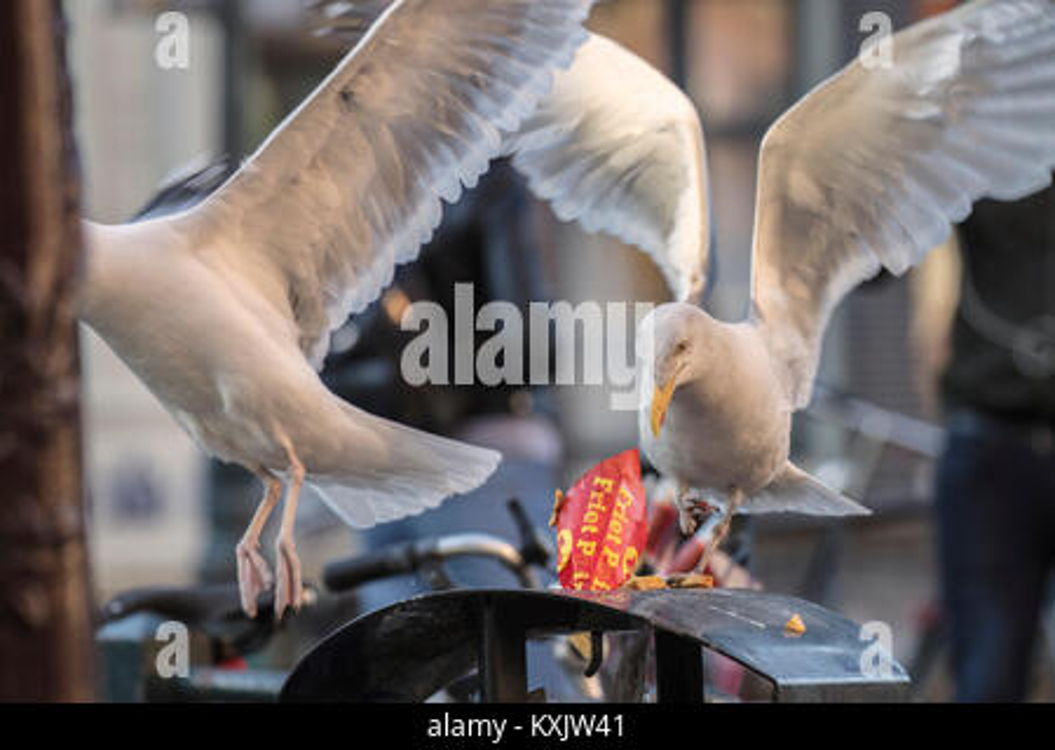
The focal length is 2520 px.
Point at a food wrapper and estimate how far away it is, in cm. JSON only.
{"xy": [601, 526], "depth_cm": 231.5}
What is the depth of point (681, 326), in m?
2.246
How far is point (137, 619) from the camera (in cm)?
280.8
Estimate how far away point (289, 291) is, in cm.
230.8
